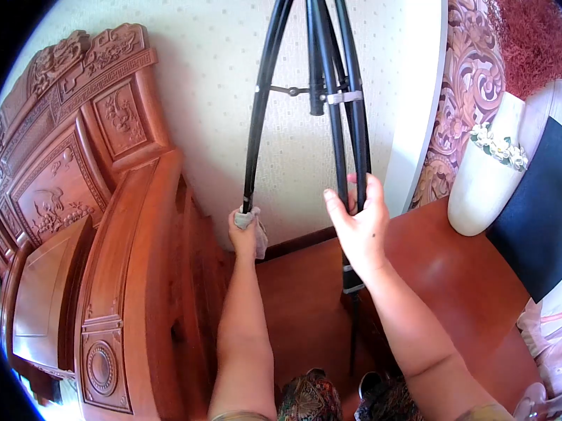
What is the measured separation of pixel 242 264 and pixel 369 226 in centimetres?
26.6

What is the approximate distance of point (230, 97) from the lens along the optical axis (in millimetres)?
536

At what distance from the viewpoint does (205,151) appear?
0.616 m

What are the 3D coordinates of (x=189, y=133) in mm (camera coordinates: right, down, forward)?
(-273, -225, 562)

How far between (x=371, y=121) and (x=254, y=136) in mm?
587

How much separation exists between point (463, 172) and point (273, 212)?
684mm

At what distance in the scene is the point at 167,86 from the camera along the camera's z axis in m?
0.455

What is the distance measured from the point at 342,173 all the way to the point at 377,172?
73.4 cm

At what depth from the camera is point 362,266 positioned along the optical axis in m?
0.240

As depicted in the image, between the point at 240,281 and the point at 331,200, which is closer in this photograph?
the point at 331,200

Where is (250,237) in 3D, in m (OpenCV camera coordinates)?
(-0.067, 0.060, 0.472)

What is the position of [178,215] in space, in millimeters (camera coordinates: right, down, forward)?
(-232, 10, 452)

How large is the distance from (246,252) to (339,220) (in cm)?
24.7

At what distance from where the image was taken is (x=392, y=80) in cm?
61.2

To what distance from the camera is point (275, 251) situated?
3.215 feet

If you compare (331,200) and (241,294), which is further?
(241,294)

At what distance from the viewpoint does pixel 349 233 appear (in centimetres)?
24.5

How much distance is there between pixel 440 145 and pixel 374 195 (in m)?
0.679

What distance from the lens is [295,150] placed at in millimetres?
707

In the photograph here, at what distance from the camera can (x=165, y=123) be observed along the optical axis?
48.0 cm
